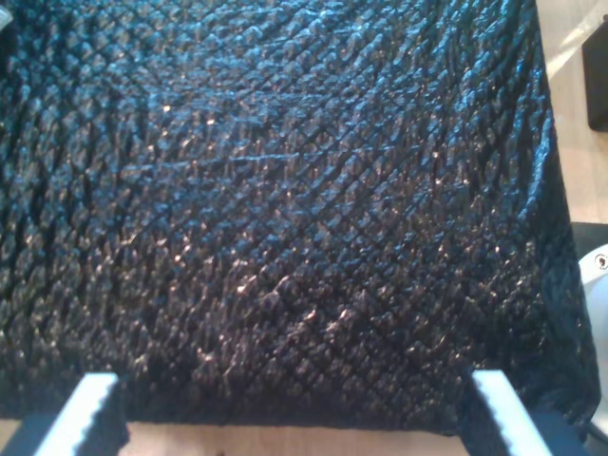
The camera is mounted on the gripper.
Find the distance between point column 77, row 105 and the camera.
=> It's 245 mm away.
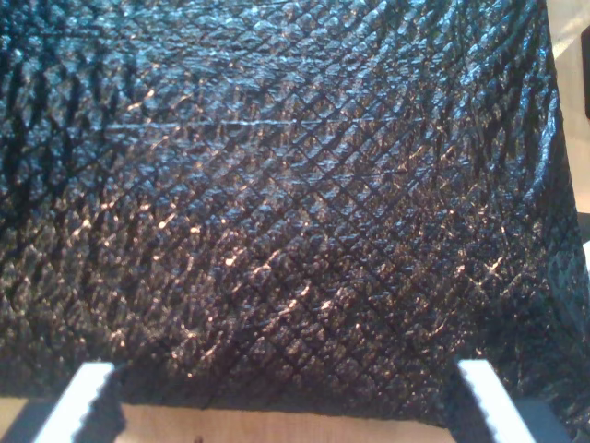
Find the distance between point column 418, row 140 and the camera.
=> It's 231 mm away.
